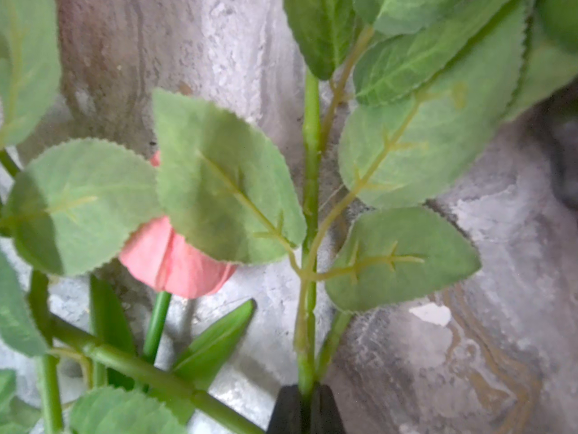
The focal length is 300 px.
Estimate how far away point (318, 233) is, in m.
0.093
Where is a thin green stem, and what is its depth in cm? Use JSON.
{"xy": [322, 353], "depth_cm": 9.9}
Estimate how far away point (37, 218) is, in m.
0.083
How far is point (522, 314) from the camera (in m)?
0.097
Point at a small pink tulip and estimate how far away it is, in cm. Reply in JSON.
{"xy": [158, 256], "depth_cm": 8.0}
